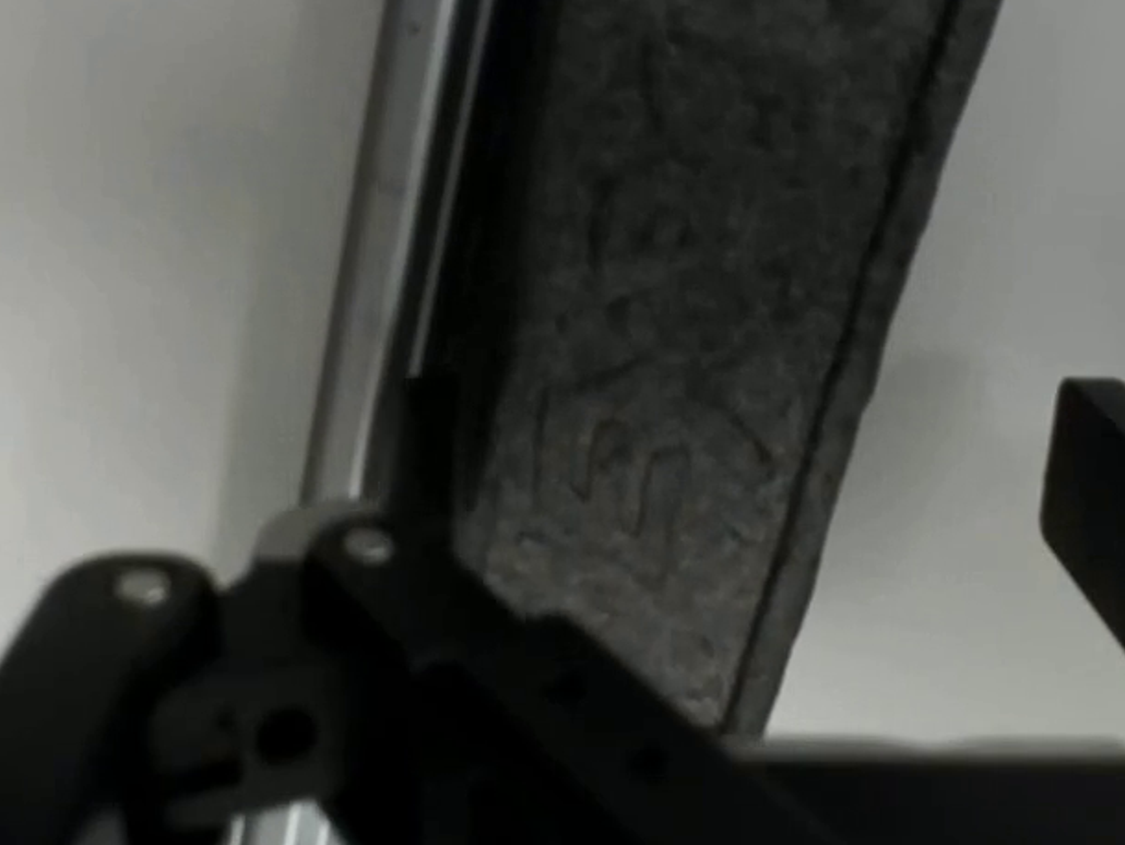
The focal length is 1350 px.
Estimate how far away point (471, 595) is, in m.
0.112
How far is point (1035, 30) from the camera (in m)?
0.189
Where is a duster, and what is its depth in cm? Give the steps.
Location: (736, 181)
Edge pixels: (462, 159), (898, 300)
Span in the image = sqrt((898 - 462)**2 + (300 - 159)**2) = 458 px
True span ~ 5.5 cm
Distance from the camera = focal length * true span / span in the image = 1350 * 5.5 / 458 = 16.2 cm
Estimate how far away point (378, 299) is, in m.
0.159
